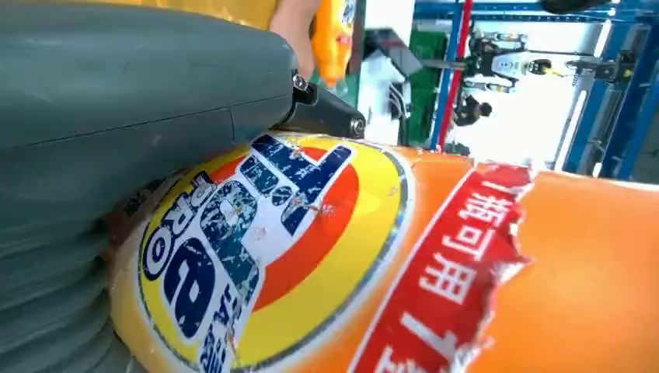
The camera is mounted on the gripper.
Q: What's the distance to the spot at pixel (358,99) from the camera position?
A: 85.2 cm.
